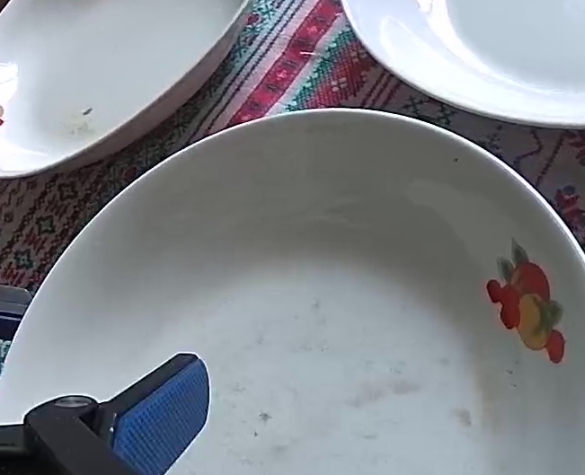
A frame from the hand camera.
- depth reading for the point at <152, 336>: 7 inches
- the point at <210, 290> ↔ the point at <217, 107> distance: 4 inches
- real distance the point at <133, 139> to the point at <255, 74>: 2 inches
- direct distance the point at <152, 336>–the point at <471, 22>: 6 inches
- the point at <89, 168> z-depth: 11 inches
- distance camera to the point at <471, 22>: 9 inches
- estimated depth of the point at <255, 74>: 11 inches
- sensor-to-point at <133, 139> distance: 10 inches
